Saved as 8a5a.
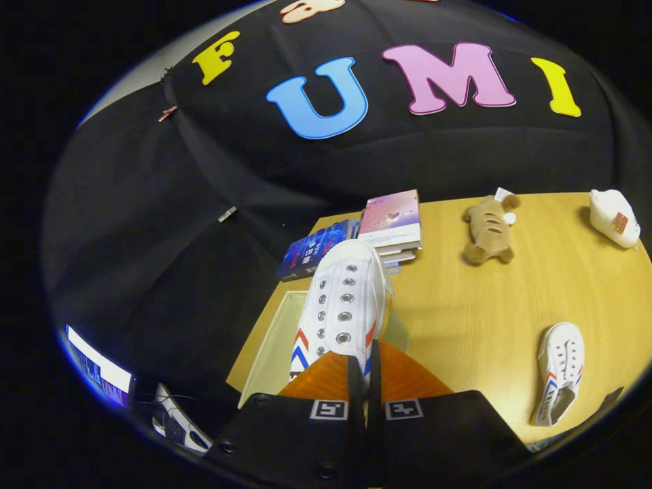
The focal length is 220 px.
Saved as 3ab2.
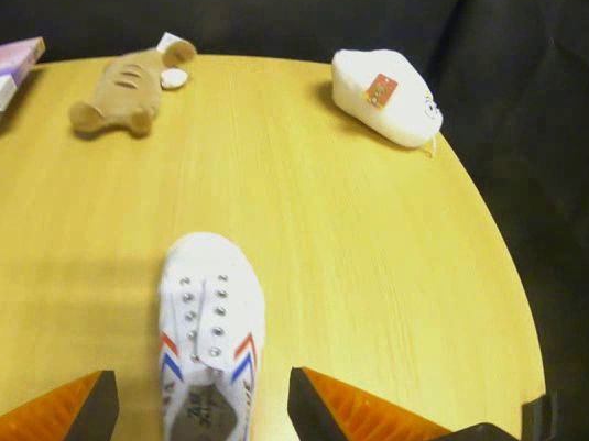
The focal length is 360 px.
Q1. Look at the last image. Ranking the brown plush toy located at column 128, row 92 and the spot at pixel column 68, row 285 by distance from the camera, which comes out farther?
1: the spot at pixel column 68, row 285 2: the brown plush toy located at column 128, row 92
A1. 2

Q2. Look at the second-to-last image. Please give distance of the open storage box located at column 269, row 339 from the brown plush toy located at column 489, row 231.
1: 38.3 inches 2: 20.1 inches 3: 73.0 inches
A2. 2

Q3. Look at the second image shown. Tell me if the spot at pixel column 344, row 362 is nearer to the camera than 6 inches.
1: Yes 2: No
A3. 2

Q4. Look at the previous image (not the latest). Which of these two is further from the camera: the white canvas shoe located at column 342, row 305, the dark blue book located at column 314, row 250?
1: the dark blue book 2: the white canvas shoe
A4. 1

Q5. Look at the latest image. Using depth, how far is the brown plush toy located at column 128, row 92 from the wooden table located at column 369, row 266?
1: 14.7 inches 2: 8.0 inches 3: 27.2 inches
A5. 1

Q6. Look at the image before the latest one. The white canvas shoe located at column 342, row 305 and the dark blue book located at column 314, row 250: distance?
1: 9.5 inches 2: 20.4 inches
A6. 2

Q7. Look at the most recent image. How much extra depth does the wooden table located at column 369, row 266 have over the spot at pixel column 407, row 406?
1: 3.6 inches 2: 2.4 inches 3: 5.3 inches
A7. 1

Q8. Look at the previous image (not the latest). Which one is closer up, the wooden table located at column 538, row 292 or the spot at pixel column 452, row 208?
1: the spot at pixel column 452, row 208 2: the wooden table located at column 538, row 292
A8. 2

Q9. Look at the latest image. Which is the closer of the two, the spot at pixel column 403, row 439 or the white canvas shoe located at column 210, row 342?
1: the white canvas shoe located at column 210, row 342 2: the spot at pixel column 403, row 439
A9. 2

